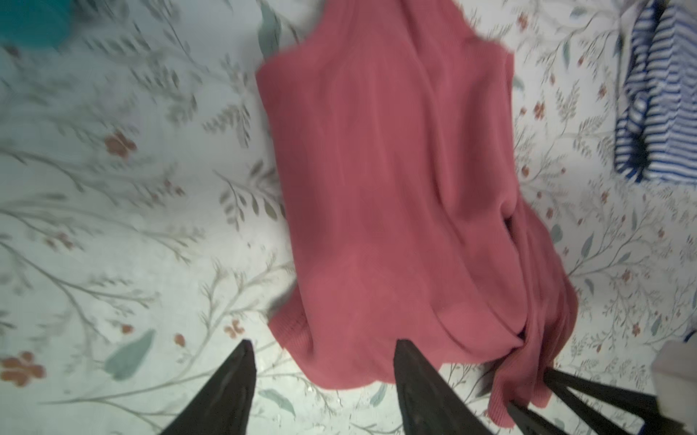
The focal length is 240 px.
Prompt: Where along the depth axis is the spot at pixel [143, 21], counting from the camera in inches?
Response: 5.6 inches.

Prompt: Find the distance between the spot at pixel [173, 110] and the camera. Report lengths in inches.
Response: 5.8 inches.

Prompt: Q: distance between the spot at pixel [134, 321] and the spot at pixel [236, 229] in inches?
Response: 3.0 inches.

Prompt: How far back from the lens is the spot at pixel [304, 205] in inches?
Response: 6.3 inches.

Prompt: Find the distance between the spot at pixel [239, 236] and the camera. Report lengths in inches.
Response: 6.4 inches.

